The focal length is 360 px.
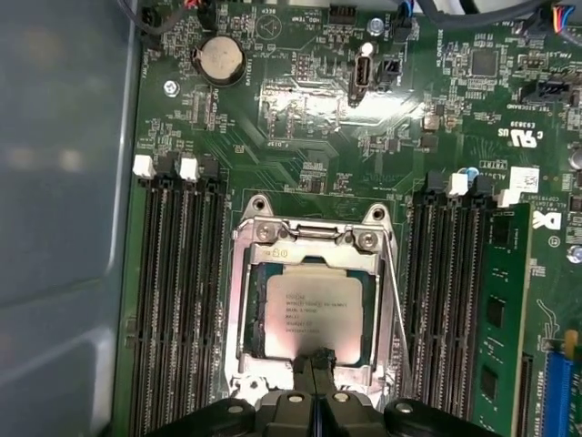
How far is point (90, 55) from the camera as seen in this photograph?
0.140 m

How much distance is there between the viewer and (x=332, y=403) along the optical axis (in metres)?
0.107

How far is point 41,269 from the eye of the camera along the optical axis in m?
0.122

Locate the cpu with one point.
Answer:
[309,305]

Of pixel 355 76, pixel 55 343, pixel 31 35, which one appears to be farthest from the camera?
pixel 355 76

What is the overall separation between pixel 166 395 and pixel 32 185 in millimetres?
113

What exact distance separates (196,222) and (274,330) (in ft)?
0.201

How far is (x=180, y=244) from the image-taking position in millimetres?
171

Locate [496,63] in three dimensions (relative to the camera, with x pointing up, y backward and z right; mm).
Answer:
(76, -169, 98)

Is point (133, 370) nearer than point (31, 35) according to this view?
No

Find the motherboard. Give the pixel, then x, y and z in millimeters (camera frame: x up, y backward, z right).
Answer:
[300, 118], at (50, -172, 5)

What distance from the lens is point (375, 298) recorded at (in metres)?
0.165

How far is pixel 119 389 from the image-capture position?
17.3 centimetres

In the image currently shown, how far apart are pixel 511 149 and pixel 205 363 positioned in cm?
17.7

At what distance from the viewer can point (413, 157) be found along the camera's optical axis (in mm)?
170

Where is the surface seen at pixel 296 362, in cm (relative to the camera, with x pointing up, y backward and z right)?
(-6.0, -15.5, 0.3)

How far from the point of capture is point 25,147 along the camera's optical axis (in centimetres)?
11.1

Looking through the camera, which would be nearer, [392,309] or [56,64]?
[56,64]

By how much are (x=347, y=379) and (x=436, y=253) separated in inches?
2.76
